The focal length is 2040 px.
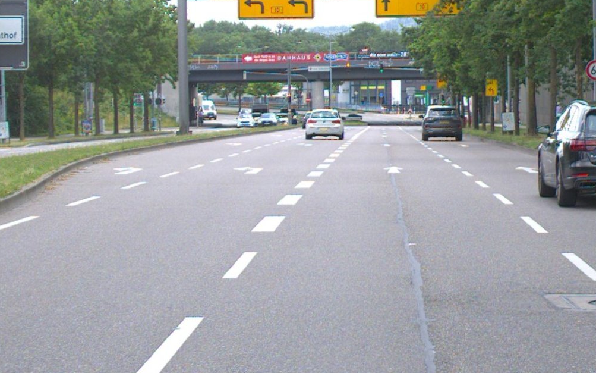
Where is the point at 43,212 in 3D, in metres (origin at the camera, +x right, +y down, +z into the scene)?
(-3.16, 0.32, 25.48)

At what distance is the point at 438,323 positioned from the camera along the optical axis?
42.2 ft

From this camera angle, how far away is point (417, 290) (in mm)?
15187

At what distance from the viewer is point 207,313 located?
13706 mm

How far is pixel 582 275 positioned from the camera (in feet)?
55.0

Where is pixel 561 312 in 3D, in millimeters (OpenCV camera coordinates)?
(1796, 849, 13862)

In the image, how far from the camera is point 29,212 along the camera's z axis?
25.5 m

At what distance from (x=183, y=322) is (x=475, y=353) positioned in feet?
7.73

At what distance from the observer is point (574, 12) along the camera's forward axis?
65.2 meters

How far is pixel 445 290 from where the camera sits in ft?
50.0

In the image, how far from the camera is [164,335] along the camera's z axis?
41.0 feet

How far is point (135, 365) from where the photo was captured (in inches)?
441

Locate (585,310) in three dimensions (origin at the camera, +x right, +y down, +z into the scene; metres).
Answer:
(1.98, 0.85, 14.01)
